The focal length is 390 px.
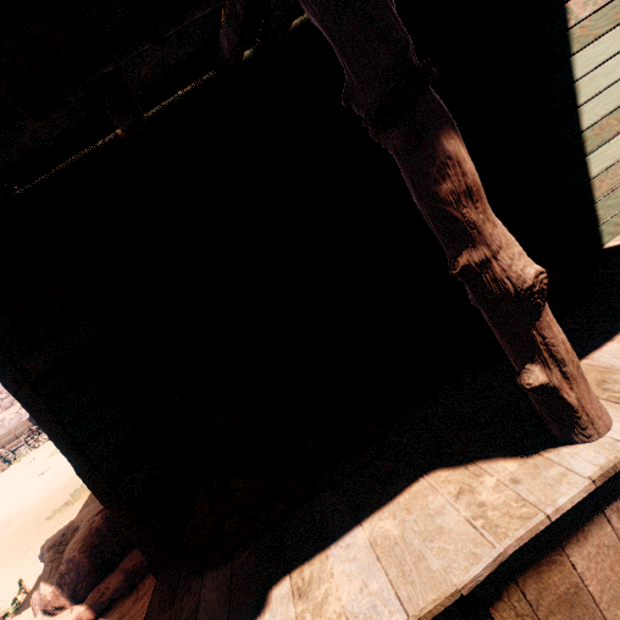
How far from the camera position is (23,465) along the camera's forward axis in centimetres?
1717

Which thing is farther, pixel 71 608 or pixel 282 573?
pixel 71 608

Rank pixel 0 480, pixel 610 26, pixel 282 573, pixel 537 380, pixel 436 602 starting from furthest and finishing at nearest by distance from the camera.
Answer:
pixel 0 480
pixel 610 26
pixel 282 573
pixel 537 380
pixel 436 602

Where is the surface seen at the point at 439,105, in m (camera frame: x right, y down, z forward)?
(0.54, -0.84, 1.70)

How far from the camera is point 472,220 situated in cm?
173

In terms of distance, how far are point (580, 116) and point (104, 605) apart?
27.2 ft

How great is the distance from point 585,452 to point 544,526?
430 millimetres

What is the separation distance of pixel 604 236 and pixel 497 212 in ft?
3.86

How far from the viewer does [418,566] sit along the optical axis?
5.89 feet

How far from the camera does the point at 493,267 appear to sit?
1767 mm

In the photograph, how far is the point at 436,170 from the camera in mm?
1717

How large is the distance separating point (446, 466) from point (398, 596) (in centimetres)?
82

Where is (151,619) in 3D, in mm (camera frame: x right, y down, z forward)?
(-1138, 2233, 2639)

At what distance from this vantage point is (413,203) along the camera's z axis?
11.9ft

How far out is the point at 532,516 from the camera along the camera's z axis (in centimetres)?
168

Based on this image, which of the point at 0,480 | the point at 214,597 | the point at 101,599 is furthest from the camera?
the point at 0,480

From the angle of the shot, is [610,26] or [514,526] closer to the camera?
[514,526]

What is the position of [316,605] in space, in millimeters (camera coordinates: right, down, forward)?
(36, 1526, 1900)

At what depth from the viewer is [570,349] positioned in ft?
5.98

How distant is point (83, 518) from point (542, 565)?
7.97 meters

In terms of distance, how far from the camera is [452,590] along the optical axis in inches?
63.2

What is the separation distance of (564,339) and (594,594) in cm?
126
